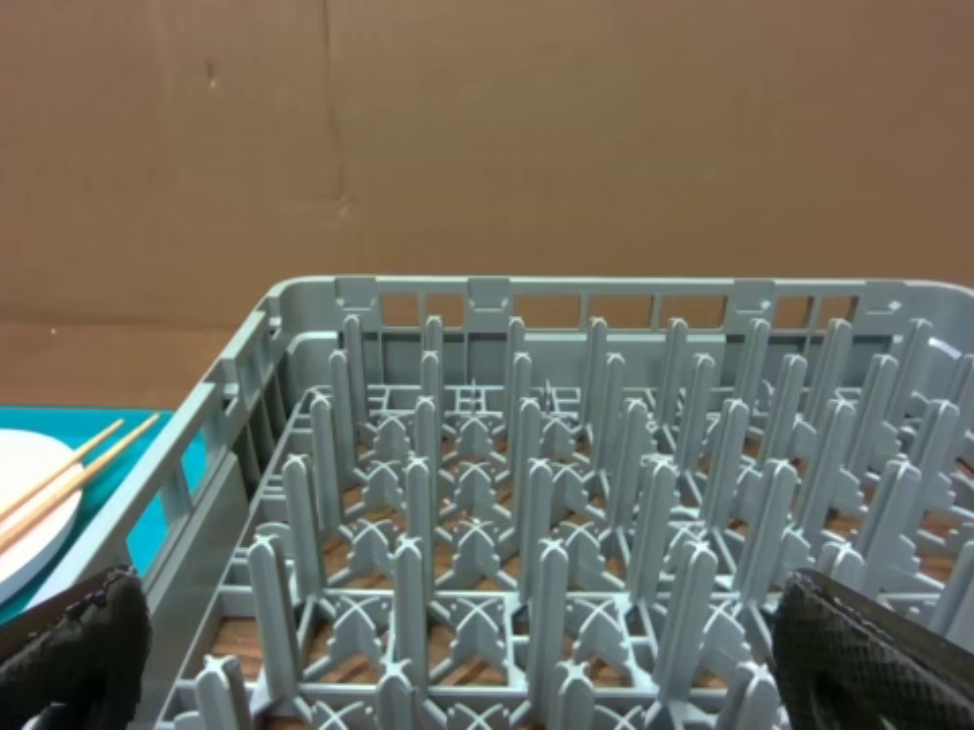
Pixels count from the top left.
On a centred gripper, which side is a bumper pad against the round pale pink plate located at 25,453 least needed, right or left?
right
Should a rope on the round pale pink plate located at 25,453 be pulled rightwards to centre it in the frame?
yes
